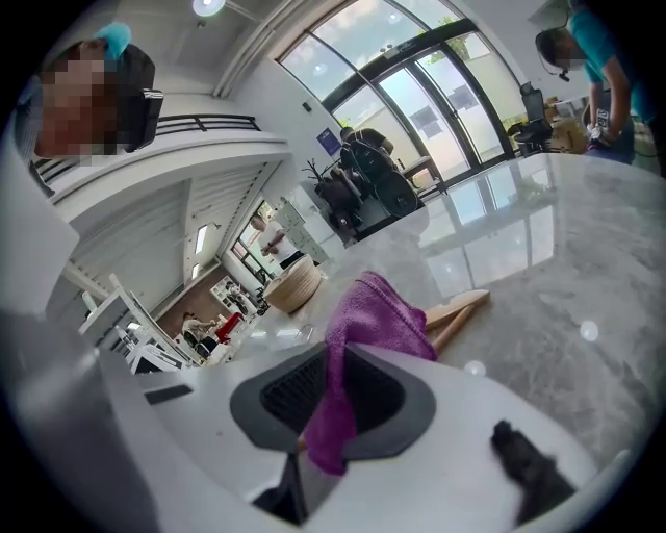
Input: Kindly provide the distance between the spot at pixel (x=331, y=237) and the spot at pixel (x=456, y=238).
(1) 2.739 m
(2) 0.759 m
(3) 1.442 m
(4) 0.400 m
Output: 1
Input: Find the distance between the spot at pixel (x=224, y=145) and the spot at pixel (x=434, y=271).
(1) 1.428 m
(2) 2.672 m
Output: 2
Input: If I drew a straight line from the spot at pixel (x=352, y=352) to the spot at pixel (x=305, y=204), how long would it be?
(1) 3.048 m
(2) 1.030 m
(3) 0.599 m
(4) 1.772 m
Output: 1
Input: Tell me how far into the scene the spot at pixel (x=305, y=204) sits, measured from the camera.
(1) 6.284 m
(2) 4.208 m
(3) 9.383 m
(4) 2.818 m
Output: 4
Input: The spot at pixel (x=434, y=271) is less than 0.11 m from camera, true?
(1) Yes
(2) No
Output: 2
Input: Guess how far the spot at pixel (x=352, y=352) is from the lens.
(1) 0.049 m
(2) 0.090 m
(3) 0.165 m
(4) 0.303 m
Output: 2
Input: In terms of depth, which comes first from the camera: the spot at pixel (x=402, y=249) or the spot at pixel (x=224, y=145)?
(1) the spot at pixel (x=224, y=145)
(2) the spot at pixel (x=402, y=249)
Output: 2
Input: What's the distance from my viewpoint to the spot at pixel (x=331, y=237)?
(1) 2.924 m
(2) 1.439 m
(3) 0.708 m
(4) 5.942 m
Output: 1
